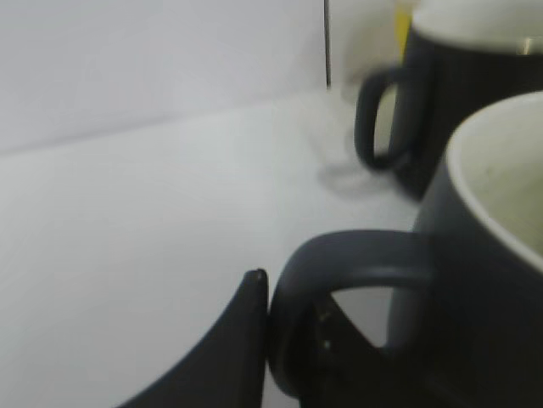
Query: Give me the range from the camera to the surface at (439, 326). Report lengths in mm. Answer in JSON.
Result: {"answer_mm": 88}
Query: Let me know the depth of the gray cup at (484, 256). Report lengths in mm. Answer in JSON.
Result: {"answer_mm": 74}
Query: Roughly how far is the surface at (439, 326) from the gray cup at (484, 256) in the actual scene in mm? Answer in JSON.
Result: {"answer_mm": 22}
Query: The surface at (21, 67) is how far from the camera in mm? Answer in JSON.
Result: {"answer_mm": 291}
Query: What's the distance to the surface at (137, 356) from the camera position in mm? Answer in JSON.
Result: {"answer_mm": 173}
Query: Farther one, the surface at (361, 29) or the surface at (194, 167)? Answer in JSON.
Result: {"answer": "surface at (361, 29)"}
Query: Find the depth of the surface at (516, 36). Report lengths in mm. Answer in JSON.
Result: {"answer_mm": 219}
